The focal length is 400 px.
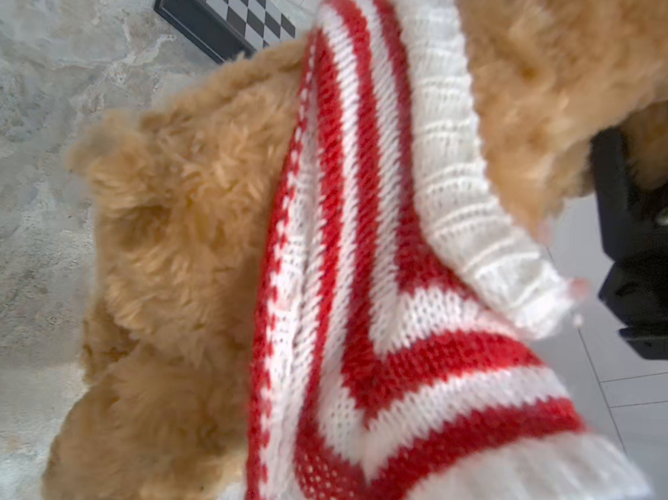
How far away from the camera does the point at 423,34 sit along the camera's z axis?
0.362ft

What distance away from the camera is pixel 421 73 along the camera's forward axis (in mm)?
108

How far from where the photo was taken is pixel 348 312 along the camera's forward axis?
0.097 meters

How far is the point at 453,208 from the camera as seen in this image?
10.1cm

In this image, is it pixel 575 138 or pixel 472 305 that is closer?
pixel 472 305

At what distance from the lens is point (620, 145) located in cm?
17.4

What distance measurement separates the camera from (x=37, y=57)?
30.0 centimetres

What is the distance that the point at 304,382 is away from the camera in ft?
0.301

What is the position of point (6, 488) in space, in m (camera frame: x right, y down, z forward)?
(-0.189, 0.128, 0.183)

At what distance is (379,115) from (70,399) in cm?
25.4

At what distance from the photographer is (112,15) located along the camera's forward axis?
38.2 cm

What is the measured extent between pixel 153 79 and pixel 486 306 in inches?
15.98

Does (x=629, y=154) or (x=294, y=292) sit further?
(x=629, y=154)

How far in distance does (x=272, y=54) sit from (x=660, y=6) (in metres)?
0.097

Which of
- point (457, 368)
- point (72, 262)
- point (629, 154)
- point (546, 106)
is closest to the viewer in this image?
point (457, 368)

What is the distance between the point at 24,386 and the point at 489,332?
0.262 meters

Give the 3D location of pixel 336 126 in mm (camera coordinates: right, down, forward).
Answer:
(-1, -27, 101)

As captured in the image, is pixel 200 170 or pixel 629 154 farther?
pixel 629 154

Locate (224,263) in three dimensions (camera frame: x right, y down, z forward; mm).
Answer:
(-28, 3, 97)

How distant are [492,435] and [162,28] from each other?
19.25 inches

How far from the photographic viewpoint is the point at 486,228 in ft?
0.328

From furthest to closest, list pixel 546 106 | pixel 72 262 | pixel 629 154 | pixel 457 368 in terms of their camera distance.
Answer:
pixel 72 262
pixel 629 154
pixel 546 106
pixel 457 368

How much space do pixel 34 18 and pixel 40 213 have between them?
0.552 ft
